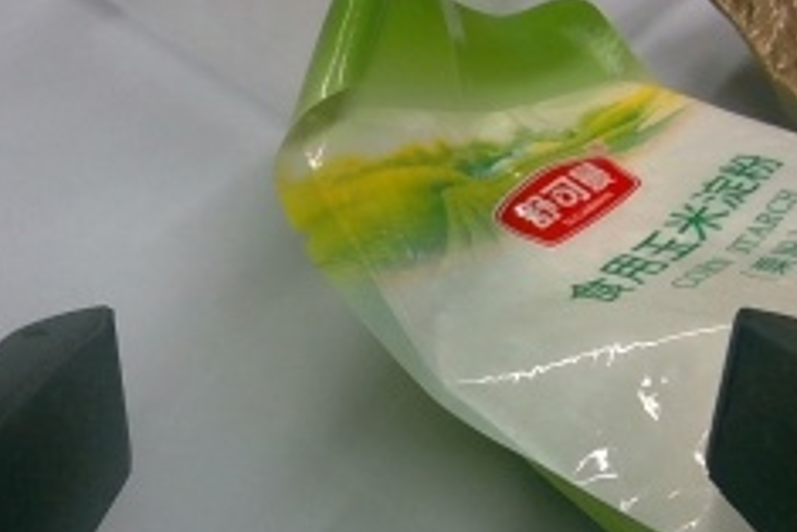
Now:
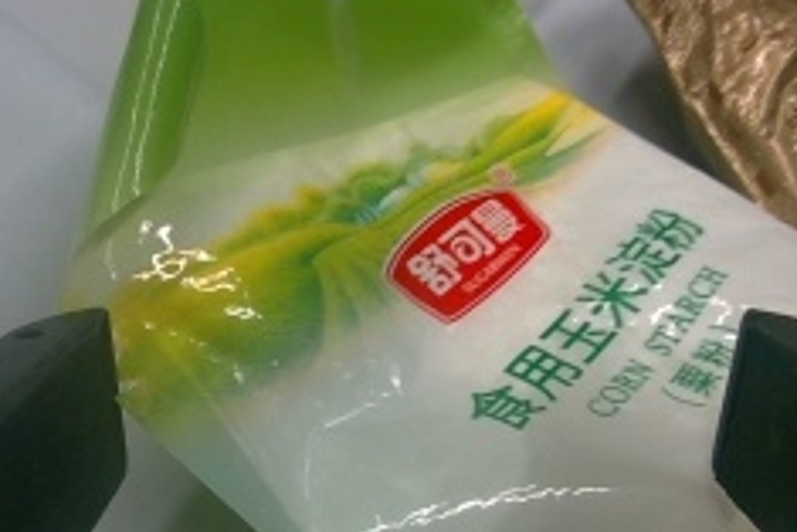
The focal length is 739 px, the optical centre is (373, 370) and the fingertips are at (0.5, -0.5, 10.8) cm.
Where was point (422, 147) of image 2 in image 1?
[526, 131]
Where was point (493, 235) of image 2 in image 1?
[589, 186]
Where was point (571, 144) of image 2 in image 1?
[658, 120]
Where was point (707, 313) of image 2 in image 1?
[785, 223]
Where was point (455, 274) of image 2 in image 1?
[556, 214]
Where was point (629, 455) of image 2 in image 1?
[709, 312]
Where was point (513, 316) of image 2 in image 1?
[607, 239]
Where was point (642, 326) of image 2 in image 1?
[724, 238]
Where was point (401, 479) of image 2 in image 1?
[512, 340]
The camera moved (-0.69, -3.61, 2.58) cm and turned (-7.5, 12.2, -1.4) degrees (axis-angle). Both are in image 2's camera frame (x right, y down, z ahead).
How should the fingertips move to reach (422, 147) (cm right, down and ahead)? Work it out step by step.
In image 1: (526, 131)
Lens distortion: small
Corrected for the turn = (526, 131) rotated by (7.5, -12.2, 1.4) degrees = (377, 27)
Shift in y = 27 - 147 = -120 px
Pixels from centre = 27 - 370 = -343 px
Depth = (focal length * move down - pixels from centre * move ahead) / shift = (739 * (-3.61) - (-343) * 2.58) / (-120) = (-2667.79 - (-884.94)) / (-120) = -1782.85 / (-120) = 14.9 cm
Right of the camera = (x - centre x) * depth / focal length = (422 - 373) * 14.9 / 739 = 1.0 cm
Down from the camera = (y - centre y) * depth / focal length = (147 - 370) * 14.9 / 739 = -4.5 cm
From the fingertips = (right, down, depth) - fingertips = (1.0, -4.5, 14.9) - (0.5, -0.5, 10.8) = (0.5, -4.0, 4.1) cm
Between the fingers? no
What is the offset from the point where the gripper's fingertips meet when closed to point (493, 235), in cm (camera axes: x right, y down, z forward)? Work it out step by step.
In image 1: (589, 186)
Lens distortion: small
Corrected for the turn = (589, 186) rotated by (7.5, -12.2, 1.4) degrees = (437, 92)
Shift in y = 92 - 235 = -143 px
Pixels from centre = 92 - 370 = -278 px
Depth = (focal length * move down - pixels from centre * move ahead) / shift = (739 * (-3.61) - (-278) * 2.58) / (-143) = (-2667.79 - (-717.24)) / (-143) = -1950.55 / (-143) = 13.6 cm
Right of the camera = (x - centre x) * depth / focal length = (493 - 373) * 13.6 / 739 = 2.2 cm
Down from the camera = (y - centre y) * depth / focal length = (235 - 370) * 13.6 / 739 = -2.5 cm
From the fingertips = (right, down, depth) - fingertips = (2.2, -2.5, 13.6) - (0.5, -0.5, 10.8) = (1.7, -2.0, 2.8) cm
Between the fingers? no
